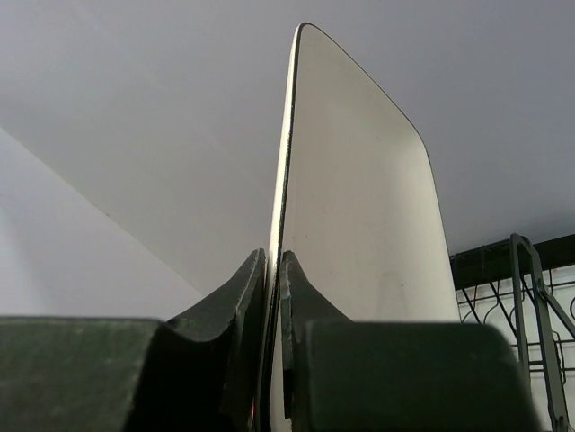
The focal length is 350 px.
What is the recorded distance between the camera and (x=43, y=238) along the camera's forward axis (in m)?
0.708

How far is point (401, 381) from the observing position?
30 mm

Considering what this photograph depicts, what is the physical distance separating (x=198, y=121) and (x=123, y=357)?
57.8 centimetres

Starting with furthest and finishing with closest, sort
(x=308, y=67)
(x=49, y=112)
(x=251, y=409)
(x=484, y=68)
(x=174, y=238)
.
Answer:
1. (x=174, y=238)
2. (x=49, y=112)
3. (x=484, y=68)
4. (x=308, y=67)
5. (x=251, y=409)

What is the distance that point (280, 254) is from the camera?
135 millimetres

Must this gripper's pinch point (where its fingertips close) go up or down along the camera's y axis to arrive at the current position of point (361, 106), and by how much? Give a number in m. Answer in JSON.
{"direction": "up", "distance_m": 0.104}

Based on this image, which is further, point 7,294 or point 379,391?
point 7,294

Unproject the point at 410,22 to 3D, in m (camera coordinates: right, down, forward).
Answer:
(0.134, -0.218, 0.381)

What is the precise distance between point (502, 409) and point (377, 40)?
0.446m

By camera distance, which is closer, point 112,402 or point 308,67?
point 112,402

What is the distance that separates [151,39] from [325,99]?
39.0 cm

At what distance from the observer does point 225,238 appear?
735 mm

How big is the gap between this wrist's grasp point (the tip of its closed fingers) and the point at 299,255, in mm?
36

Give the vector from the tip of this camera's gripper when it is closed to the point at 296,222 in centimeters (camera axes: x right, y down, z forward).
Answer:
(1.1, -1.6, 3.8)

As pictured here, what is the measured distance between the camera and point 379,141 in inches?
10.65

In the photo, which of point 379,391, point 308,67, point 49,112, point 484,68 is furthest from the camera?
point 49,112

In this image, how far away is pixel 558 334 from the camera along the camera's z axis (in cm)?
43.7

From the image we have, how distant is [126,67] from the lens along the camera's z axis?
543 mm

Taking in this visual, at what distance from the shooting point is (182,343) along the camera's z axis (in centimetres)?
4.2

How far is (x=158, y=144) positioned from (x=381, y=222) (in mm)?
504

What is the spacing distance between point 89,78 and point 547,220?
0.732 metres

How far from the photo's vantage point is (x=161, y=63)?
1.706 ft

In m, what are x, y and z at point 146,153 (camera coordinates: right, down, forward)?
(-0.261, -0.125, 0.648)

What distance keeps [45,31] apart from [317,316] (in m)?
0.685

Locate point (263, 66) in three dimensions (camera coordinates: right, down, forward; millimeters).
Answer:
(-33, -210, 475)

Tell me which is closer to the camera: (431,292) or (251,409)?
(251,409)

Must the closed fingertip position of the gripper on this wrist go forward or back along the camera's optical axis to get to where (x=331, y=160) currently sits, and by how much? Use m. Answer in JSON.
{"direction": "forward", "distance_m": 0.075}
